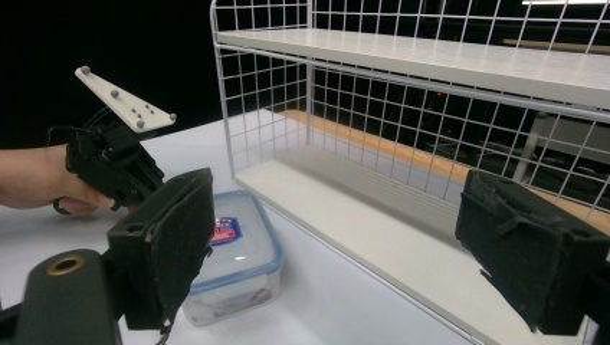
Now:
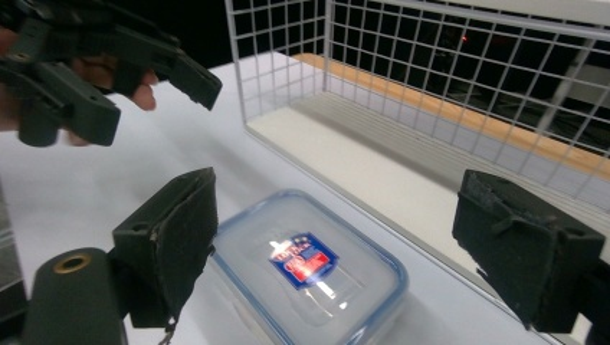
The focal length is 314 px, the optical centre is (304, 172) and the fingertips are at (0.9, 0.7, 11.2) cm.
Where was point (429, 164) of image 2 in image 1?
[404, 209]
